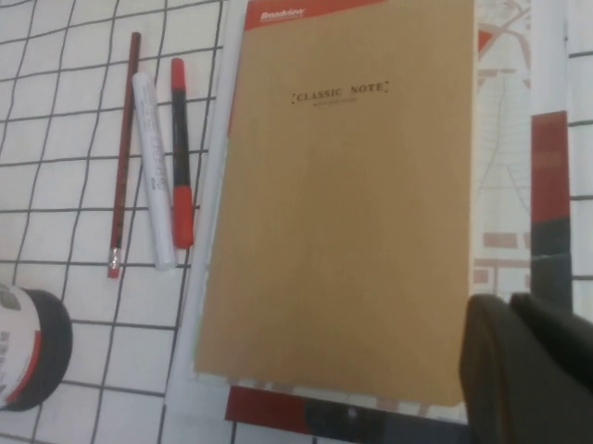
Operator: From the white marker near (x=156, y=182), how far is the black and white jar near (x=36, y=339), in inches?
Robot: 5 inches
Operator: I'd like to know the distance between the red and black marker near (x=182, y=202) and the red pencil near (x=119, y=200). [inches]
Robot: 2 inches
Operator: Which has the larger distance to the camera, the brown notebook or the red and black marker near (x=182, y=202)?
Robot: the red and black marker
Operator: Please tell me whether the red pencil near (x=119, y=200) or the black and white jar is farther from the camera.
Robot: the red pencil
